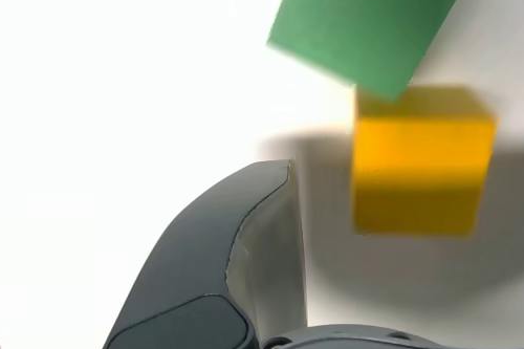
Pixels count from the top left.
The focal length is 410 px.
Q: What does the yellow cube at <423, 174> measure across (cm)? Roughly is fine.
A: around 4cm
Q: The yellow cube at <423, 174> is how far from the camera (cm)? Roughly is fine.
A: around 12cm
